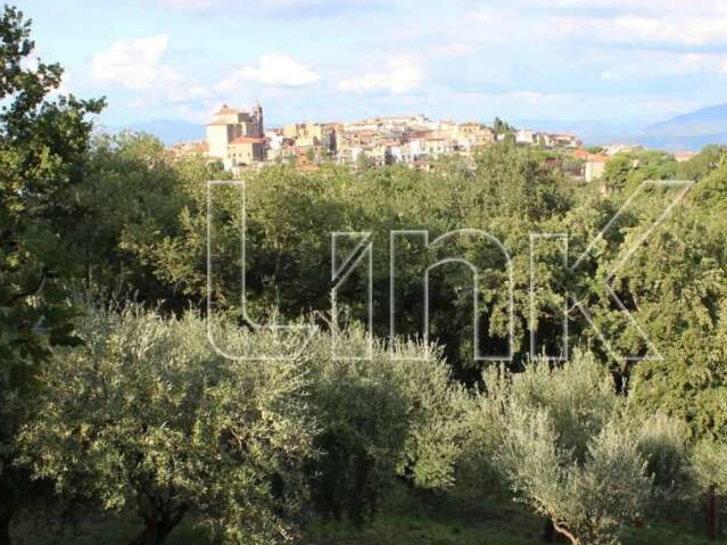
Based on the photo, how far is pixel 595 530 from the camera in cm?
1917

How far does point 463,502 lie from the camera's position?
96.8 ft

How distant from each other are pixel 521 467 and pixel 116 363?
28.9 ft

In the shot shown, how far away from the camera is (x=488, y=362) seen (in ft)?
110

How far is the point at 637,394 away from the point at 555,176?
16.8 metres

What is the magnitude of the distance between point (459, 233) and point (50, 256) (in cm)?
3273

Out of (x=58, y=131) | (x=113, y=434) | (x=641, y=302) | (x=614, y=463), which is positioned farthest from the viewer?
(x=641, y=302)

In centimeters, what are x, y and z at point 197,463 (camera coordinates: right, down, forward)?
(-239, 277, 1527)

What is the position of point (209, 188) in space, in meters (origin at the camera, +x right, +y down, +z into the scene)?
(-4.84, -2.67, 33.40)

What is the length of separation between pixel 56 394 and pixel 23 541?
24.9 feet

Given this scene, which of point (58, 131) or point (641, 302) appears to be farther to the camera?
point (641, 302)

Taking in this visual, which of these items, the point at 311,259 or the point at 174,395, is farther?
the point at 311,259

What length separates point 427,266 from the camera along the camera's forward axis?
116 ft

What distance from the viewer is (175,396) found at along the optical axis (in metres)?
15.4

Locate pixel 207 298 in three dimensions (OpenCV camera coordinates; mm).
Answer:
(-4494, 760, 30587)

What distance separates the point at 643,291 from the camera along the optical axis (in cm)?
3193

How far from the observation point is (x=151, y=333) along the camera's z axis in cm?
1645

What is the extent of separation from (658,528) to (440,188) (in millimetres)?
21832

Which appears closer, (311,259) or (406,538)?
(406,538)

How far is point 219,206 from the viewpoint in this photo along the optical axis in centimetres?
3467

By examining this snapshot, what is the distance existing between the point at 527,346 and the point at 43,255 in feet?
98.3

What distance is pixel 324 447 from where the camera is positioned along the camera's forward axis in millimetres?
19962

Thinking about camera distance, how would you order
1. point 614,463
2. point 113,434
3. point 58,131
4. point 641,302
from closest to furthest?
point 113,434, point 614,463, point 58,131, point 641,302
